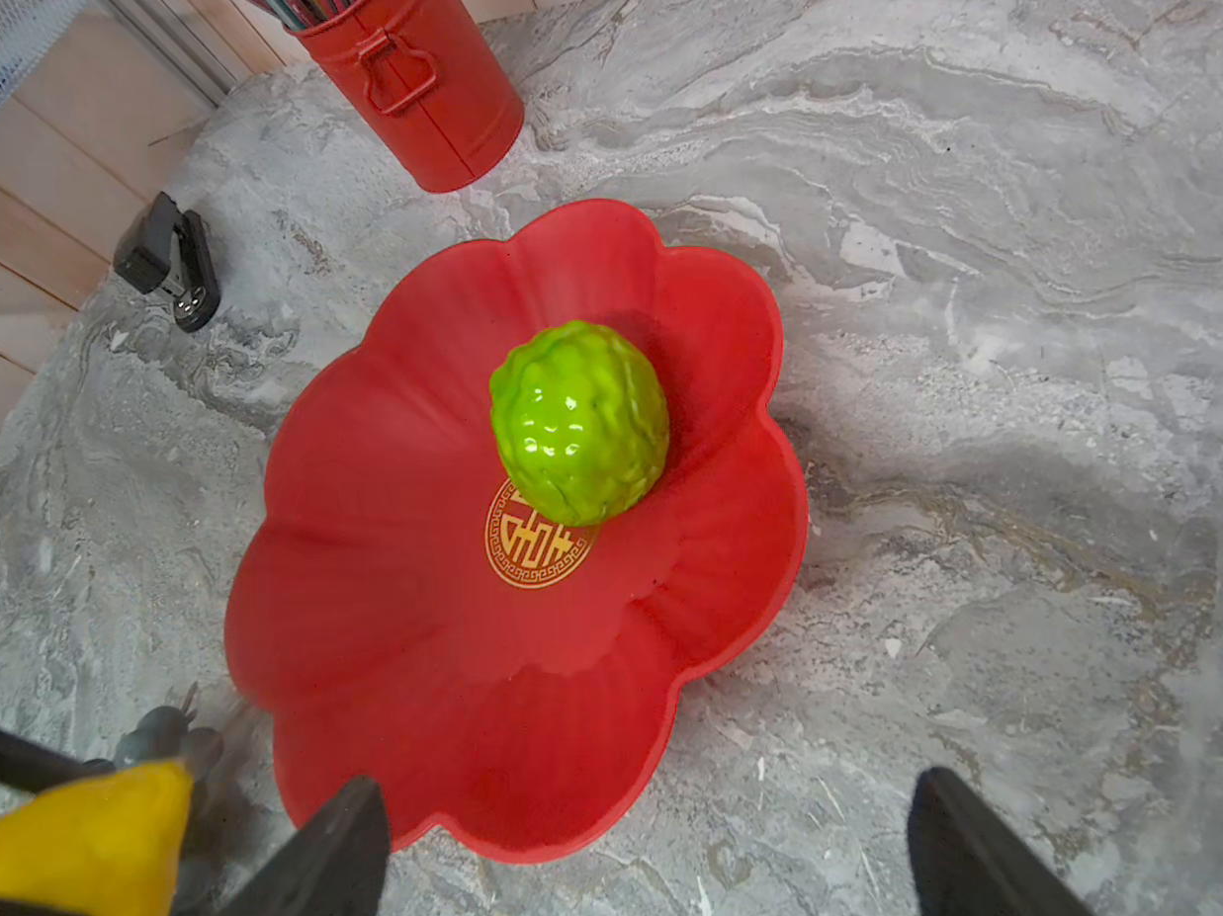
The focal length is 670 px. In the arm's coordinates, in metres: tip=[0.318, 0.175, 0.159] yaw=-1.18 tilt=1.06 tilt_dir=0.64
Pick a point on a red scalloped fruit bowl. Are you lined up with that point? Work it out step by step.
Red scalloped fruit bowl: at (464, 650)
Going straight down, the gripper lands at: (817, 834)
Error right in the picture ≈ -0.141 m
Error up in the picture ≈ 0.067 m
Picture right, in the arm's axes = (cos(yaw), sin(yaw)) = (cos(-1.18), sin(-1.18)) = (0.381, -0.925)
Picture up, in the arm's axes = (-sin(yaw), cos(yaw)) = (0.925, 0.381)
Move = error right * picture right + error up * picture up = -0.141 * (0.381, -0.925) + 0.067 * (0.925, 0.381) = (0.008, 0.156) m
New position = tip + move = (0.318, 0.175) + (0.008, 0.156) = (0.326, 0.331) m
Distance to move = sqrt(0.008^2 + 0.156^2) = 0.156 m
Lined up (within 0.02 m)? 0.156 >= 0.02, so no
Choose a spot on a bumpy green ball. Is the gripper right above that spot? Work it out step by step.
Bumpy green ball: at (582, 428)
Going straight down, the gripper lands at: (817, 834)
Error right in the picture ≈ -0.055 m
Error up in the picture ≈ 0.118 m
Picture right, in the arm's axes = (cos(yaw), sin(yaw)) = (cos(-1.18), sin(-1.18)) = (0.381, -0.925)
Picture up, in the arm's axes = (-sin(yaw), cos(yaw)) = (0.925, 0.381)
Move = error right * picture right + error up * picture up = -0.055 * (0.381, -0.925) + 0.118 * (0.925, 0.381) = (0.088, 0.096) m
New position = tip + move = (0.318, 0.175) + (0.088, 0.096) = (0.406, 0.271) m
Distance to move = sqrt(0.088^2 + 0.096^2) = 0.130 m
Lined up (within 0.02 m)? 0.130 >= 0.02, so no
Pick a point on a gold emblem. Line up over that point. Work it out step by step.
Gold emblem: at (537, 551)
Going straight down, the gripper lands at: (817, 834)
Error right in the picture ≈ -0.108 m
Error up in the picture ≈ 0.104 m
Picture right, in the arm's axes = (cos(yaw), sin(yaw)) = (cos(-1.18), sin(-1.18)) = (0.381, -0.925)
Picture up, in the arm's axes = (-sin(yaw), cos(yaw)) = (0.925, 0.381)
Move = error right * picture right + error up * picture up = -0.108 * (0.381, -0.925) + 0.104 * (0.925, 0.381) = (0.055, 0.140) m
New position = tip + move = (0.318, 0.175) + (0.055, 0.140) = (0.373, 0.315) m
Distance to move = sqrt(0.055^2 + 0.140^2) = 0.150 m
Lined up before the move (within 0.02 m)? 0.150 >= 0.02, so no
